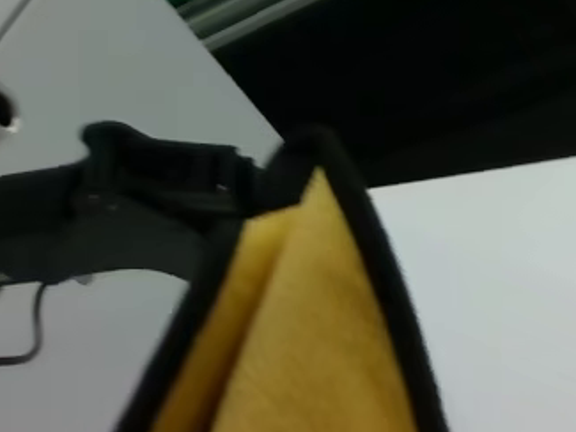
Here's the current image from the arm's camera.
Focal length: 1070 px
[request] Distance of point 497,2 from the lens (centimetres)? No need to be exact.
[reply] 211 cm
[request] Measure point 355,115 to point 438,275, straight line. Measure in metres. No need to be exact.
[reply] 1.51 m
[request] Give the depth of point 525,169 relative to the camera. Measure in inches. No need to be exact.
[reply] 38 in
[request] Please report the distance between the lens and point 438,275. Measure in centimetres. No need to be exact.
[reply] 92 cm
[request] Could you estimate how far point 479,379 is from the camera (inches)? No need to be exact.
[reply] 32 in
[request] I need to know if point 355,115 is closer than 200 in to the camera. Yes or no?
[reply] yes
